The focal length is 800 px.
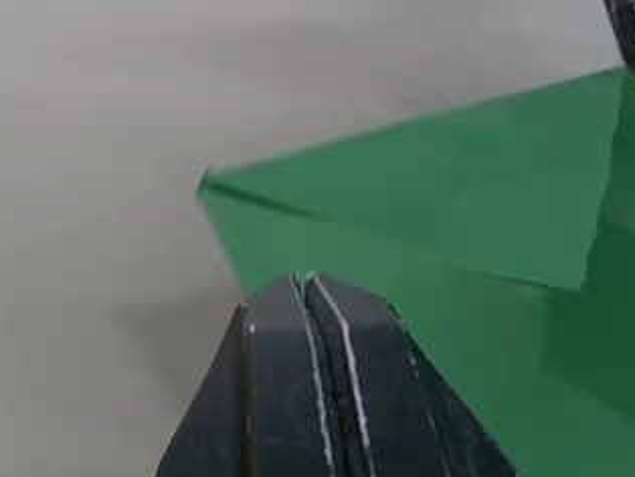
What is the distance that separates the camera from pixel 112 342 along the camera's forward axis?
19.7cm

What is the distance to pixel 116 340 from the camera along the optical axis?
0.648ft

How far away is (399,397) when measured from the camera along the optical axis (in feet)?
0.23

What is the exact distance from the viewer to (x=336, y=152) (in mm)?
152

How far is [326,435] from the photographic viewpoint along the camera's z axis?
2.54 inches

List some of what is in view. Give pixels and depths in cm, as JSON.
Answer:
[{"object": "paper", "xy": [504, 195], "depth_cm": 14.9}]

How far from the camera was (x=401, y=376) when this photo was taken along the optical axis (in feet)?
0.23

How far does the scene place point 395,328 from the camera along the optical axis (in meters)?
0.08

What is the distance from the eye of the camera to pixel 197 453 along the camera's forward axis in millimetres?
64
